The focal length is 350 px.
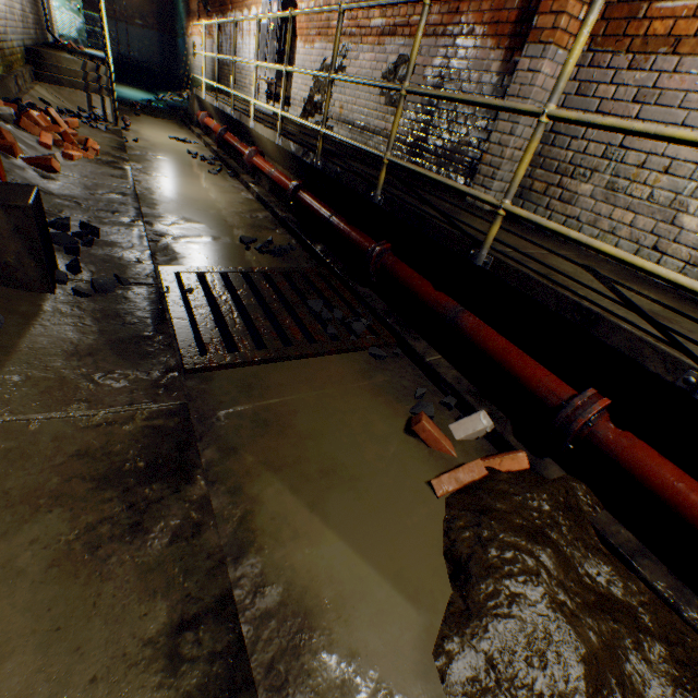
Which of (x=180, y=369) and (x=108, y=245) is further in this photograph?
(x=108, y=245)

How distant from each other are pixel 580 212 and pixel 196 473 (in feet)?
11.2

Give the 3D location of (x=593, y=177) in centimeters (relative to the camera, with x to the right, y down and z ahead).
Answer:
(199, -139, 283)

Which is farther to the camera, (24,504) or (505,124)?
(505,124)

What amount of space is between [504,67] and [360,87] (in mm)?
2666

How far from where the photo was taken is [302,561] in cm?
141

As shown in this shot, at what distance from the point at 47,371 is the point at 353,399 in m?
1.60

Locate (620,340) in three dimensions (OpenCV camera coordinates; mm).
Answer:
(1257, -38, 1619)

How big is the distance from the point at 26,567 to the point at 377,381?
189cm

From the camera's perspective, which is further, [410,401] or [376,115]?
[376,115]

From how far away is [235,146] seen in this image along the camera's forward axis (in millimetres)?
6434

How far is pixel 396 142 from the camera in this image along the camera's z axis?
4.76 meters

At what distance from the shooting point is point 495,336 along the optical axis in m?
2.26

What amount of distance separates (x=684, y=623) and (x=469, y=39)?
487 cm

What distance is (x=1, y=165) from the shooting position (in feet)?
9.37

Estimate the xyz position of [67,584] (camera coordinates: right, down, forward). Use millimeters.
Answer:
(-853, 711, 1056)

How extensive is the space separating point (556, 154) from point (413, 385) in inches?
96.0

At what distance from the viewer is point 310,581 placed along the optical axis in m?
1.35

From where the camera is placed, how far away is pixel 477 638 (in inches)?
48.9

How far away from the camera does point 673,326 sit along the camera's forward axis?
1.77 metres

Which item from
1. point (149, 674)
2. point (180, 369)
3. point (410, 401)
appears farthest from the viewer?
point (410, 401)

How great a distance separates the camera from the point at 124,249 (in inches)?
114

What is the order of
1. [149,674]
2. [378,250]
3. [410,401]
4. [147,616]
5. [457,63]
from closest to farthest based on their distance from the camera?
[149,674] < [147,616] < [410,401] < [378,250] < [457,63]
